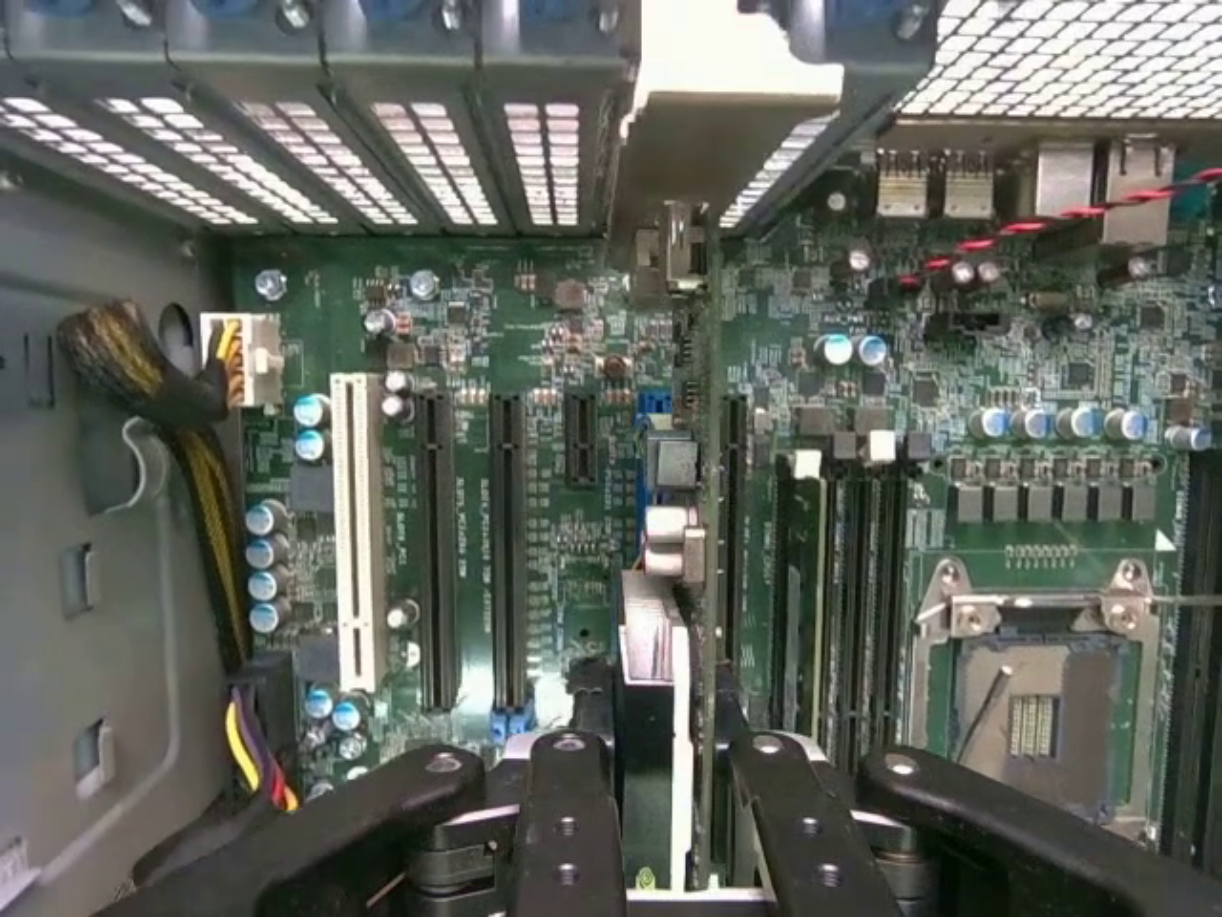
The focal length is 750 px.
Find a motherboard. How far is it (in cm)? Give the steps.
Pixel: (957, 440)
Edge pixels: (250, 508), (1181, 531)
Size in the image = sqrt((1181 - 250)^2 + (531 - 508)^2) = 931 px
True size: about 26.9 cm
Depth = focal length * true size / size in the image = 750 * 26.9 / 931 = 21.7 cm
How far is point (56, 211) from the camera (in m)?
0.14
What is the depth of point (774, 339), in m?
0.21
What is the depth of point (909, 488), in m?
0.22
